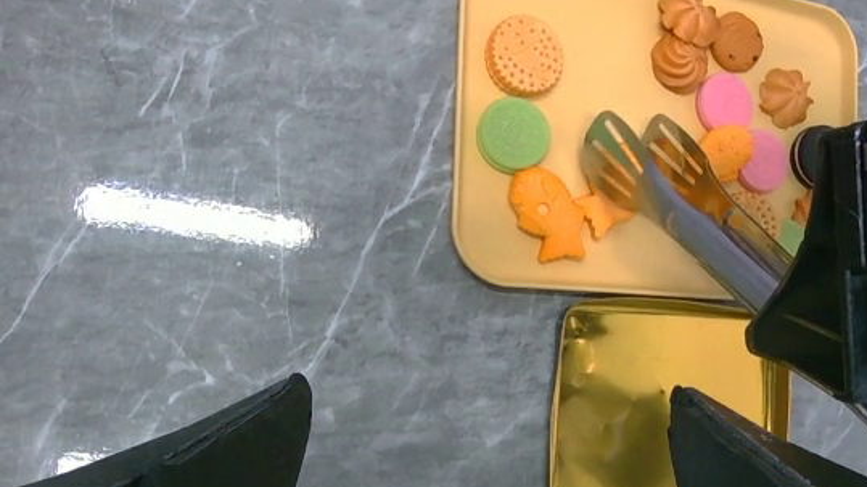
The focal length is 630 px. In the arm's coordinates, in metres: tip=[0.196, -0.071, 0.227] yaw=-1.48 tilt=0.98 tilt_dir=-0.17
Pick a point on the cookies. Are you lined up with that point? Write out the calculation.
Cookies: pixel (526, 55)
Where the gripper would land if lowered straight down: (362, 369)
Error right in the picture ≈ 0.090 m
Error up in the picture ≈ 0.190 m
Picture right, in the arm's axes = (cos(yaw), sin(yaw)) = (cos(-1.48), sin(-1.48)) = (0.091, -0.996)
Picture up, in the arm's axes = (-sin(yaw), cos(yaw)) = (0.996, 0.091)
Move = error right × picture right + error up × picture up = 0.090 × (0.091, -0.996) + 0.190 × (0.996, 0.091) = (0.197, -0.072) m
New position = tip + move = (0.196, -0.071) + (0.197, -0.072) = (0.393, -0.143) m
Length of the move = √(0.197² + (-0.072)²) = 0.210 m
Lined up (within 0.02 m)? 0.210 ≥ 0.02, so no
